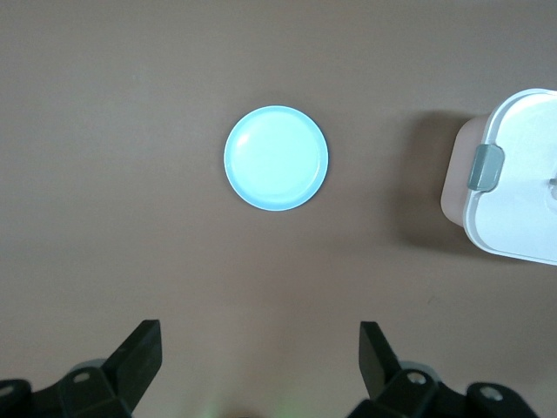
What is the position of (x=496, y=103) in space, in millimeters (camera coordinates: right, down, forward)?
(389, -198, 605)

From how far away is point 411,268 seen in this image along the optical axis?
659 mm

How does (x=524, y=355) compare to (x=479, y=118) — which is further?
(x=524, y=355)

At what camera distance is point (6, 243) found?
64.7 centimetres

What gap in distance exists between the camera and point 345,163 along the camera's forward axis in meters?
0.624

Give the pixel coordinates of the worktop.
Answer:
(131,262)

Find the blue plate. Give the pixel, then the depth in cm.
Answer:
[275,159], 61.7 cm

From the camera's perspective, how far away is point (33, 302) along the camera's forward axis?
668 mm

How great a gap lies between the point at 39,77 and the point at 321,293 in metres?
0.653

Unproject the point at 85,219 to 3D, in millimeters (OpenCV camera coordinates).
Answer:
(-373, 12, 640)

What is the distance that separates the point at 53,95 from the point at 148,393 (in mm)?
613

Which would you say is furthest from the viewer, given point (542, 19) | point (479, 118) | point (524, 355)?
point (524, 355)

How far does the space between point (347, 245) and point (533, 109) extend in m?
0.355

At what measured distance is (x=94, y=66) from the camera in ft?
1.946

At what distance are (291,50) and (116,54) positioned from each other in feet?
1.017

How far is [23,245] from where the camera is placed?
0.648 m

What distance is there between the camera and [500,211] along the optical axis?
0.483 meters

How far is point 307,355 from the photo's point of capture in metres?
0.690

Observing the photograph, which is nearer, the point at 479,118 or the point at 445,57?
the point at 479,118
